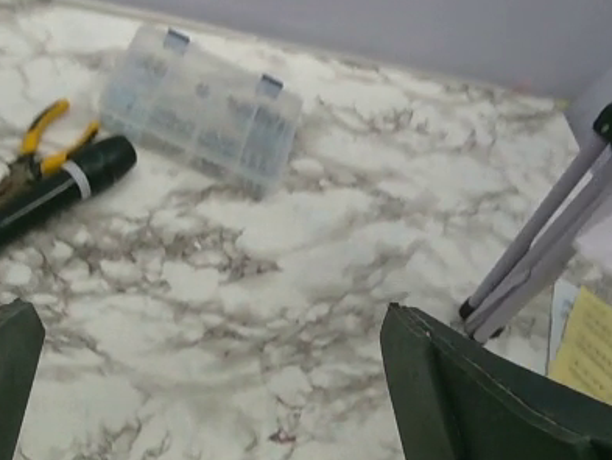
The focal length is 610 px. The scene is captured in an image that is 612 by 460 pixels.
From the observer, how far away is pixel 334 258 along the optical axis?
67.0 centimetres

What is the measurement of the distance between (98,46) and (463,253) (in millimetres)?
493

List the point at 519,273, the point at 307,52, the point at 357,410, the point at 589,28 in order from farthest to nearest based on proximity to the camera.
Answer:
the point at 589,28 > the point at 307,52 > the point at 357,410 > the point at 519,273

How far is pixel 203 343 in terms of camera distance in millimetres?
551

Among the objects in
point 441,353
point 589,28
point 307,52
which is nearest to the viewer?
point 441,353

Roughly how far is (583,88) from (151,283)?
31.91 inches

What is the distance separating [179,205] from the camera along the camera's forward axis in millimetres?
614

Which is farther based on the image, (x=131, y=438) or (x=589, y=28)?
(x=589, y=28)

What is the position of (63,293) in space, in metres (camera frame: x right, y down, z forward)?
(-0.213, 0.056, 0.515)

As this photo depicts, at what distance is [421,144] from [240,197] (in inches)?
11.64

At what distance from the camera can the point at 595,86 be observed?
1.029 m

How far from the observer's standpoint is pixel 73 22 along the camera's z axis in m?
0.673

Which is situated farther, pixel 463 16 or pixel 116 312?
pixel 463 16

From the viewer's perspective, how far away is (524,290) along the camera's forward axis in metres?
0.512

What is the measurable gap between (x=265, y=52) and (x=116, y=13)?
19.3 cm

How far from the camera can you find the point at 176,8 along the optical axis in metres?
0.745

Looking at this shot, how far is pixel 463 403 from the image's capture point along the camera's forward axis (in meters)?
0.106

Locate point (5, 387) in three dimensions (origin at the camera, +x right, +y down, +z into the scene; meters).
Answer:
(-0.064, 0.033, 0.122)

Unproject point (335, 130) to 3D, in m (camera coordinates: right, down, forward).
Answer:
(0.035, -0.124, 0.772)

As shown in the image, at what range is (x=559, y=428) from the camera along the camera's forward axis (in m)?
0.080

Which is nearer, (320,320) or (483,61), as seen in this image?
(320,320)

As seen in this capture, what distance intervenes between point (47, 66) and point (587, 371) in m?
0.706

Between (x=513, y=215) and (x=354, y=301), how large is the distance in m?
0.306
